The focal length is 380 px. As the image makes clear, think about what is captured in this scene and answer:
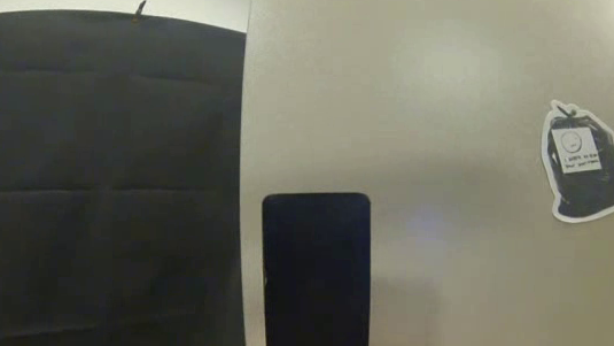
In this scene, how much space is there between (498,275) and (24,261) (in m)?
0.79

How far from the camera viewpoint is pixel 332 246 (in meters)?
0.10

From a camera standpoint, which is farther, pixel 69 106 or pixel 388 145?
pixel 69 106

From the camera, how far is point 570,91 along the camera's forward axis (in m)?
0.12

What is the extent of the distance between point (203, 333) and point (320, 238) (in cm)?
76.7

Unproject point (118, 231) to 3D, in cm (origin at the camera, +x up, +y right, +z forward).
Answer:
(-11.4, -39.1, 68.6)

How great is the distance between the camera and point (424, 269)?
11.8 cm

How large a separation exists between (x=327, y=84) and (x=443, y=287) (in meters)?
0.11

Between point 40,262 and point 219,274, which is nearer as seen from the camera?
point 40,262

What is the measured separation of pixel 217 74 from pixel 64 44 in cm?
41.5

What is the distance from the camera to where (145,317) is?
0.66 m

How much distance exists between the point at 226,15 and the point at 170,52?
0.21 meters

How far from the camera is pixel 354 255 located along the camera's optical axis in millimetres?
100

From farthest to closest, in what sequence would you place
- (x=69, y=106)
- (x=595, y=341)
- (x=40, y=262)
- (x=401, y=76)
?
(x=69, y=106) > (x=40, y=262) > (x=401, y=76) > (x=595, y=341)

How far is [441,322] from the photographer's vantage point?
11.2 cm

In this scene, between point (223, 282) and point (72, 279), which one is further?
point (223, 282)

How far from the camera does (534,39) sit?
0.13 meters

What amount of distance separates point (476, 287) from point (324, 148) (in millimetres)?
87

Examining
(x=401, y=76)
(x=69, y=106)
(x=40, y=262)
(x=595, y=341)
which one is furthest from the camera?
(x=69, y=106)

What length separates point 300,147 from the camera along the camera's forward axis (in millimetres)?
159

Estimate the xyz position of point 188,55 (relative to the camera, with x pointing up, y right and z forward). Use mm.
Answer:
(363, -296, 881)

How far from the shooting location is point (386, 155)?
0.14m

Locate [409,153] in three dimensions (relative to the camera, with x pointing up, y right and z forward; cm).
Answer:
(1.0, 3.9, 14.0)
